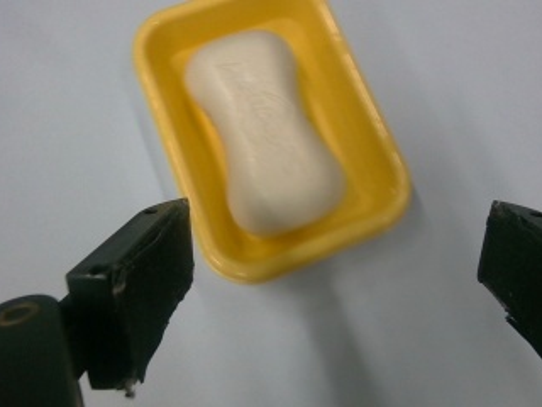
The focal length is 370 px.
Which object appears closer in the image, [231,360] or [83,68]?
[231,360]

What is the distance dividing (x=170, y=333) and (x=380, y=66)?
0.178 m

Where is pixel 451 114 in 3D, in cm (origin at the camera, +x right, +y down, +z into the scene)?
(10.0, -4.9, 19.6)

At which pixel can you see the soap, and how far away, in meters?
[266, 126], 0.152 meters

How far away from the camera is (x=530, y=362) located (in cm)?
17.1

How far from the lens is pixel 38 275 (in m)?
0.185

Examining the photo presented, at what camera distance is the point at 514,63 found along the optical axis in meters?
0.200

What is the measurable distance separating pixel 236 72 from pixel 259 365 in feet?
0.438

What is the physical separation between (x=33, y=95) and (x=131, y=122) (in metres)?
0.054

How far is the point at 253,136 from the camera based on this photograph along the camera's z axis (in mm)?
152

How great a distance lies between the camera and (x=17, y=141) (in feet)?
0.648

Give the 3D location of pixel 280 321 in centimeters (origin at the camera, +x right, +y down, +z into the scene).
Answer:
(0.5, 5.7, 17.8)

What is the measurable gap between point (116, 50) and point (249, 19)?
7.8 cm

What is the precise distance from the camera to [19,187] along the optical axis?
193 millimetres

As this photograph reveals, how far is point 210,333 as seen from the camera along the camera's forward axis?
178 mm

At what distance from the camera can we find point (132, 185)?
0.192m

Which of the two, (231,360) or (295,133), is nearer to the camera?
(295,133)
